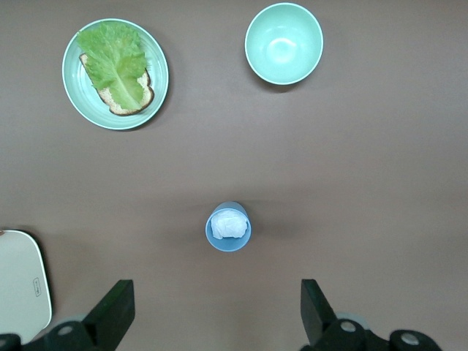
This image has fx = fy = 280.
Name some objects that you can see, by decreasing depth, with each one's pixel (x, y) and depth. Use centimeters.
white cutting board: [25, 308], 54.6 cm
white crumpled paper: [226, 223], 54.3 cm
turquoise bowl: [78, 87], 54.2 cm
bread slice: [104, 94], 53.7 cm
turquoise bowl: [284, 42], 52.6 cm
blue cup: [227, 245], 51.8 cm
green lettuce leaf: [115, 61], 51.4 cm

